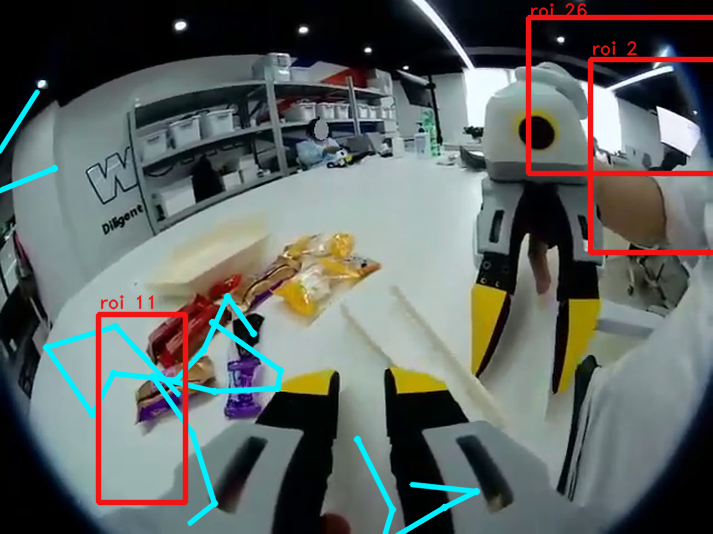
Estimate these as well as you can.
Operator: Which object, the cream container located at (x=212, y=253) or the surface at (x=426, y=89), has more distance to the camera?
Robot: The surface at (x=426, y=89).
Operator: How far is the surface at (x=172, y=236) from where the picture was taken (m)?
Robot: 0.562 m.
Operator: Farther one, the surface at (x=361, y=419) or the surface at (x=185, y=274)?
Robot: The surface at (x=185, y=274).
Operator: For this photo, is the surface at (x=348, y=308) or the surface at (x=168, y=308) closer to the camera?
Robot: The surface at (x=348, y=308).
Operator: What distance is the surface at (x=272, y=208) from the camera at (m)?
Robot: 0.552 m.
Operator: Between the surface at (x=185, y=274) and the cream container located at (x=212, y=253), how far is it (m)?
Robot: 0.063 m.
